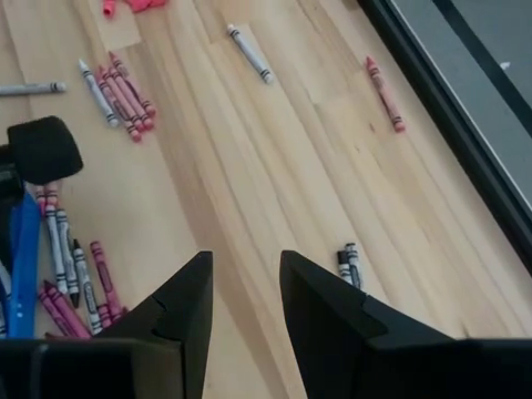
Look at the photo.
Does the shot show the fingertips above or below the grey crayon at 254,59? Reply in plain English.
The fingertips appear below the grey crayon at 254,59 in the shot.
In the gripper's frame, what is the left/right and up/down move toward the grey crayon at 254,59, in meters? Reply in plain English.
Aligning the claw with the grey crayon at 254,59 in the end effector's frame takes 0.03 m right and 0.06 m up.
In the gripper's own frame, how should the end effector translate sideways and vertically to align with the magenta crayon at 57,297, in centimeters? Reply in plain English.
Aligning the claw with the magenta crayon at 57,297 in the gripper frame takes 15 cm left and 13 cm down.
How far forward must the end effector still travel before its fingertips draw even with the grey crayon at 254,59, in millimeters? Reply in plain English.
Moving straight along its axis, the tool tip reaches the level of the grey crayon at 254,59 after 325 mm.
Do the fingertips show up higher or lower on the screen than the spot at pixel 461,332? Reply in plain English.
In the image, the fingertips appear higher than the spot at pixel 461,332.
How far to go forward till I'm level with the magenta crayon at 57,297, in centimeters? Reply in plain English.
To be level with the magenta crayon at 57,297, the gripper must still advance 17 cm.
